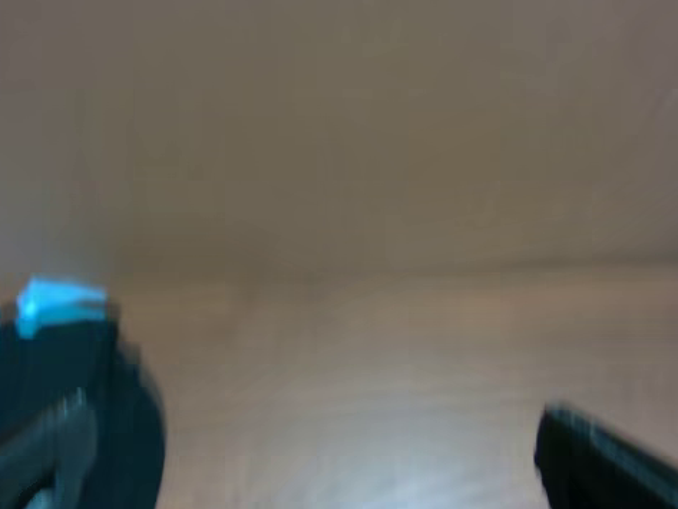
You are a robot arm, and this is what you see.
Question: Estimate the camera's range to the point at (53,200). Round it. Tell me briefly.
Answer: Maybe 0.44 metres.

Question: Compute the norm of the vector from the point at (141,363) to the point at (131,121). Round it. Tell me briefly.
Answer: It comes to 0.27 metres.

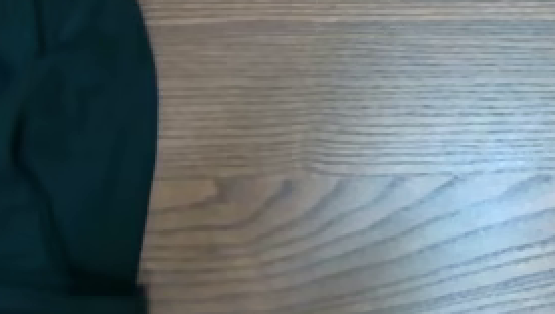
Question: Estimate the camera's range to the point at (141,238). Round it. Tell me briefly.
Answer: Maybe 0.37 metres.

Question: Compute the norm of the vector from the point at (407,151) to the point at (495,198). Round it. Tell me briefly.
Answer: It comes to 0.06 metres.

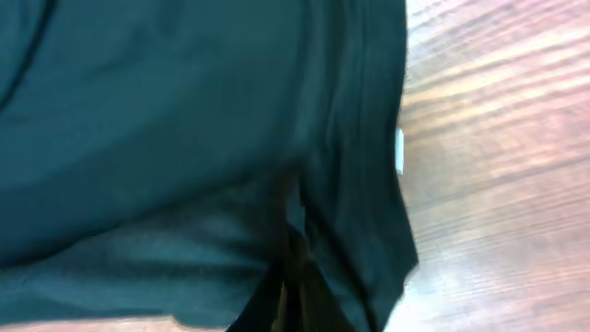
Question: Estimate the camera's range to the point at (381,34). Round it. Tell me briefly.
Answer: Maybe 0.17 metres.

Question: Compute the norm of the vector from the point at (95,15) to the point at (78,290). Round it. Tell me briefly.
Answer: It comes to 0.22 metres.

